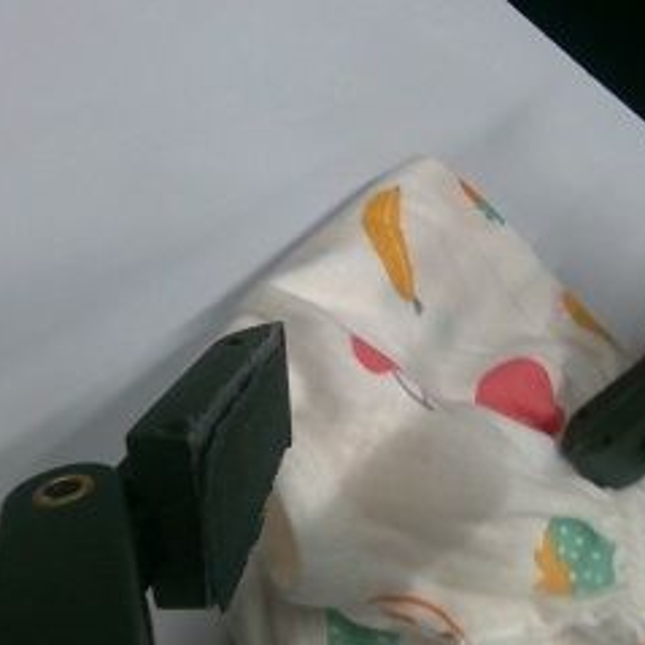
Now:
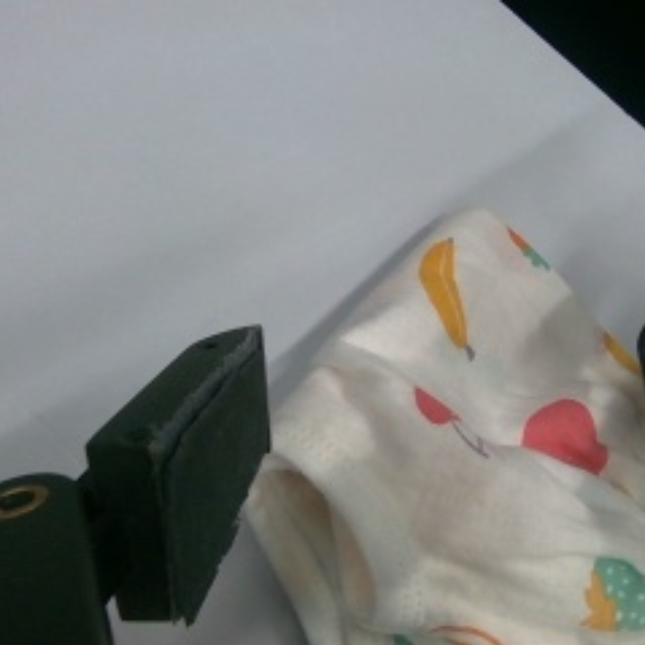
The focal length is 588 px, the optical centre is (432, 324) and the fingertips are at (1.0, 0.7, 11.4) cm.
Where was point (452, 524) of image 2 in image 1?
[391, 482]
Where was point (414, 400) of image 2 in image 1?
[351, 348]
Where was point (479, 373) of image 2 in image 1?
[426, 326]
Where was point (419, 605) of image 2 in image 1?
[352, 574]
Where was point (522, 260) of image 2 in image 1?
[475, 213]
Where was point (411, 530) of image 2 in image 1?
[343, 488]
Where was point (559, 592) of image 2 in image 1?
[509, 553]
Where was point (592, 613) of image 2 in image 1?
[544, 575]
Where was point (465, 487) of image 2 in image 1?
[407, 442]
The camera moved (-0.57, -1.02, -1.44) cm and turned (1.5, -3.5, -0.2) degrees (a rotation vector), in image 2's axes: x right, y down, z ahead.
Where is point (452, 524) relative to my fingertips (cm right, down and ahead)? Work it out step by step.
Same point in image 1: (391, 482)
Lens distortion: small
With the camera's turn undone = (391, 482) rotated by (-1.5, 3.5, 0.2) degrees = (426, 498)
Parallax in x = 426 − 452 = -26 px
Pixels from centre = 426 − 432 = -6 px
Depth = (focal length × move right − pixels from centre × move ahead) ÷ parallax = (588 × (-0.57) − (-6) × (-1.44)) ÷ (-26) = (-335.16 − 8.64) ÷ (-26) = -343.8 ÷ (-26) = 13.2 cm
Right of the camera = (x − centre x) × depth ÷ focal length = (452 − 432) × 13.2 ÷ 588 = 0.4 cm
Down from the camera = (y − centre y) × depth ÷ focal length = (524 − 324) × 13.2 ÷ 588 = 4.5 cm
Offset = (right, down, depth) − fingertips = (0.4, 4.5, 13.2) − (1.0, 0.7, 11.4) = (-0.6, 3.8, 1.8) cm
Between the fingers? no
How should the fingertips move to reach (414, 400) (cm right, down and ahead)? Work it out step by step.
Same point in image 1: (351, 348)
Lens distortion: small
With the camera's turn undone = (351, 348) rotated by (-1.5, 3.5, 0.2) degrees = (387, 363)
Parallax in y = 363 − 400 = -37 px
Pixels from centre = 363 − 324 = 39 px
Depth = (focal length × move down − pixels from centre × move ahead) ÷ parallax = (588 × (-1.02) − 39 × (-1.44)) ÷ (-37) = (-599.76 − (-56.16)) ÷ (-37) = -543.6 ÷ (-37) = 14.7 cm
Right of the camera = (x − centre x) × depth ÷ focal length = (414 − 432) × 14.7 ÷ 588 = -0.4 cm
Down from the camera = (y − centre y) × depth ÷ focal length = (400 − 324) × 14.7 ÷ 588 = 1.9 cm
Offset = (right, down, depth) − fingertips = (-0.4, 1.9, 14.7) − (1.0, 0.7, 11.4) = (-1.4, 1.2, 3.3) cm
Between the fingers? no
